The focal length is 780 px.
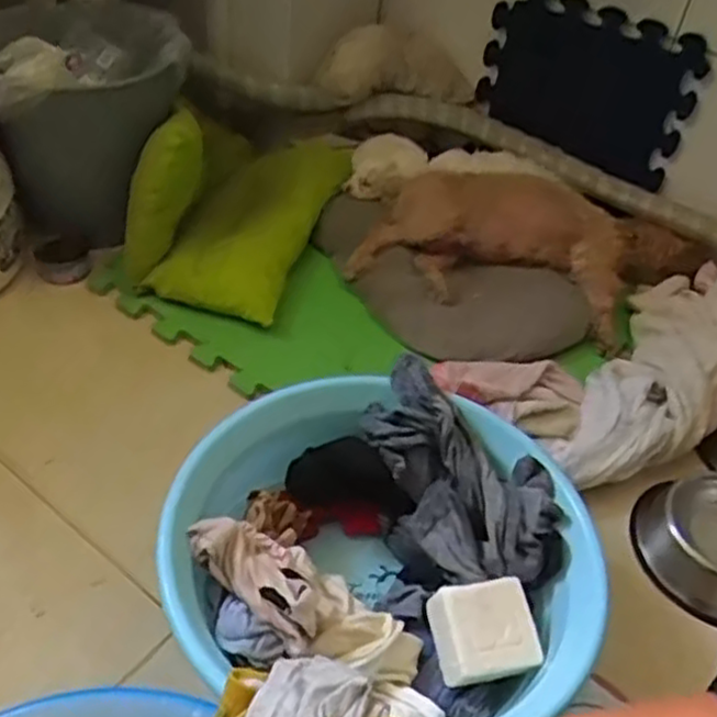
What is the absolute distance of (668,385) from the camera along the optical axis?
0.909 m

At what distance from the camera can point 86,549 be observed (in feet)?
2.387

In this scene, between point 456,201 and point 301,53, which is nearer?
point 456,201

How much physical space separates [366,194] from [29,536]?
2.053 ft

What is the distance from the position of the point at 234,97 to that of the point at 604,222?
0.569 metres

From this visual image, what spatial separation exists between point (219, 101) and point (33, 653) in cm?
86.1

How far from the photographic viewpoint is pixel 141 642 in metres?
0.672

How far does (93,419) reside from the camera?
0.851 m

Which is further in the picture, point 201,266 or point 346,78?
point 346,78

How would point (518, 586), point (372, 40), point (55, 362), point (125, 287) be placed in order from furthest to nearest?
point (372, 40)
point (125, 287)
point (55, 362)
point (518, 586)

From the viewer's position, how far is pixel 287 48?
1191 mm

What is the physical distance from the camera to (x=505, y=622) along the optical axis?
0.625 metres

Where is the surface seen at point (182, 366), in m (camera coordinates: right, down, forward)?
(-0.207, 0.009, 0.918)

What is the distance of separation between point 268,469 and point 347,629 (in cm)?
17.4

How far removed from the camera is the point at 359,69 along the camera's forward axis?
3.722 ft

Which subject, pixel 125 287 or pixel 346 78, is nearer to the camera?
pixel 125 287

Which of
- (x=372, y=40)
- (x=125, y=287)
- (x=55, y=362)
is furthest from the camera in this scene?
(x=372, y=40)

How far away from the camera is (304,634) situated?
0.590m

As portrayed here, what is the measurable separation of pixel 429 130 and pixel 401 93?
0.235 feet

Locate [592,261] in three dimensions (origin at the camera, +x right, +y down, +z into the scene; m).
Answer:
(0.304, -0.126, 1.027)

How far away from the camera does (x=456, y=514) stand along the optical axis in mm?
690

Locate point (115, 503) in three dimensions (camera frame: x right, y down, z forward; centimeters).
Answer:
(-24.3, 14.5, 78.0)

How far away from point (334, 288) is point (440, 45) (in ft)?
1.591
